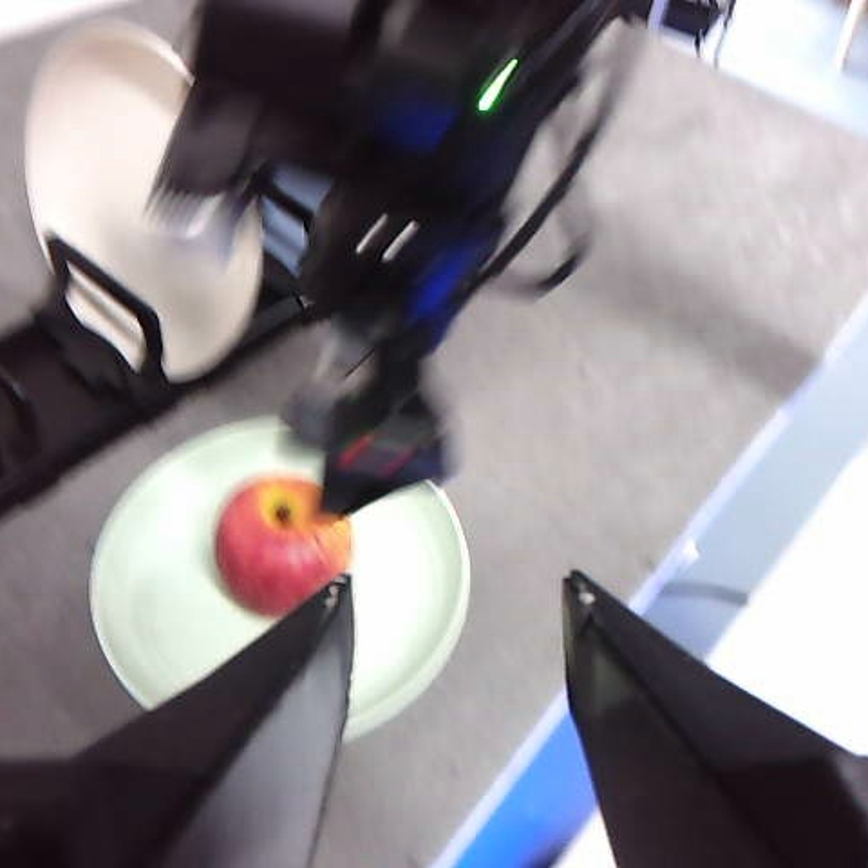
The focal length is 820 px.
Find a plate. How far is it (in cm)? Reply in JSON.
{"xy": [111, 85], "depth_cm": 49.7}
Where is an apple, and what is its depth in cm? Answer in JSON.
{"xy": [279, 547], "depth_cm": 43.4}
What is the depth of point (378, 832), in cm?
39.4
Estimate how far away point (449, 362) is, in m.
0.590
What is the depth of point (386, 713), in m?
0.426
